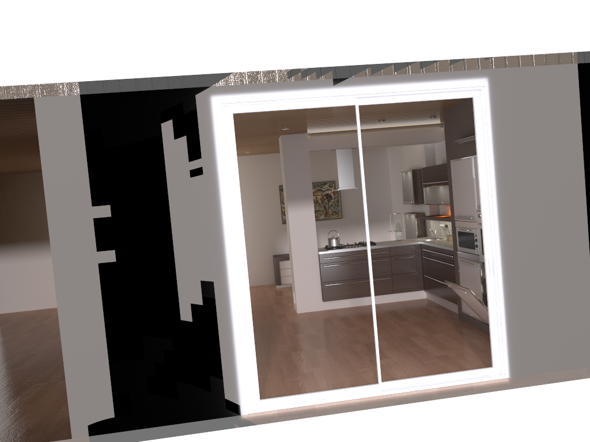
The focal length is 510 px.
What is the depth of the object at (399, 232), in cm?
821.7
